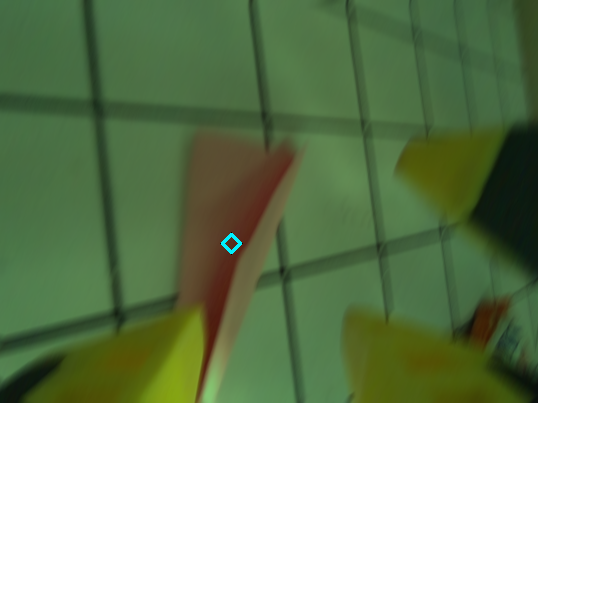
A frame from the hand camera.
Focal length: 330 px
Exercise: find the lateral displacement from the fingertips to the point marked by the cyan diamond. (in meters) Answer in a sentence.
I need to move sideways to line up with the point marked by the cyan diamond, and the move is 0.023m left.
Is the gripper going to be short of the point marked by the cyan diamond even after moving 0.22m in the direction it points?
no
